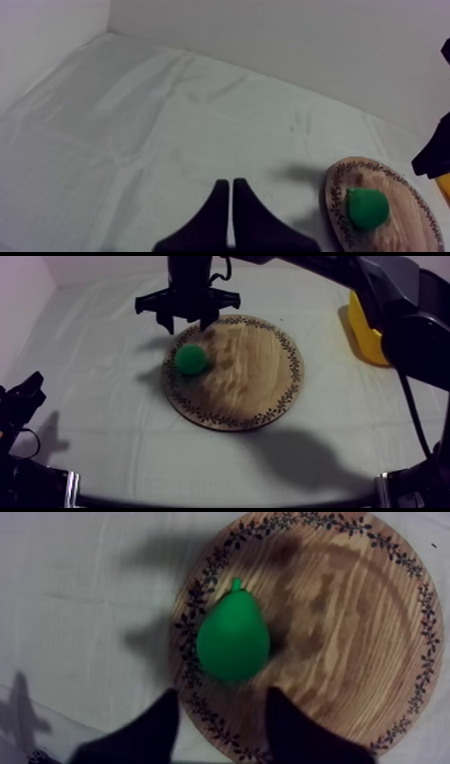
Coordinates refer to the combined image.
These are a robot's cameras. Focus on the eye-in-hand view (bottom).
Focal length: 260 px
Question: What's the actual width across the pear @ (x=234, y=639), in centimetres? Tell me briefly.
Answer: Edge to edge, the pear @ (x=234, y=639) spans 6.2 centimetres.

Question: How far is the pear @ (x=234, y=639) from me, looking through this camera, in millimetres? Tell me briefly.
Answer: The estimated depth of the pear @ (x=234, y=639) from the camera is 207 millimetres.

